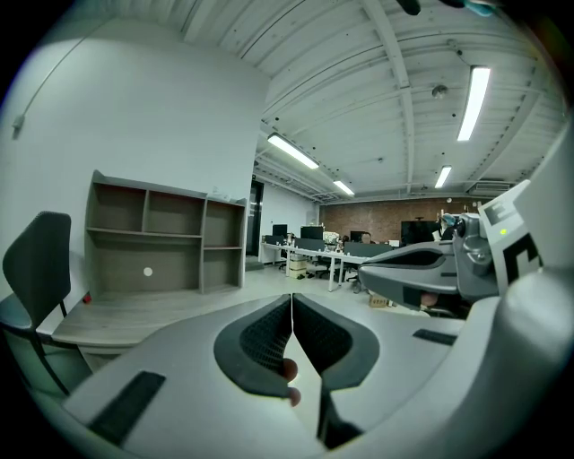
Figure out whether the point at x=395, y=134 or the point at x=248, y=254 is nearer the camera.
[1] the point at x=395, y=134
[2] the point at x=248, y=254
1

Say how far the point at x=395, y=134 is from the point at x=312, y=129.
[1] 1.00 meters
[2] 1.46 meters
2

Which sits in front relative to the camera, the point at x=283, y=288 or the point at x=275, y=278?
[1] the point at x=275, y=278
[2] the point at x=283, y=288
2

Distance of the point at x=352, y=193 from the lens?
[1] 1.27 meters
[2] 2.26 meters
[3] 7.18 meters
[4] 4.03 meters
4

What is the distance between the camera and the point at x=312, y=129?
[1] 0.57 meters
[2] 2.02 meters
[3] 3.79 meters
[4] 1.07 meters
2

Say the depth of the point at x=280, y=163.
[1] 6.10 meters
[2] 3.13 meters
2

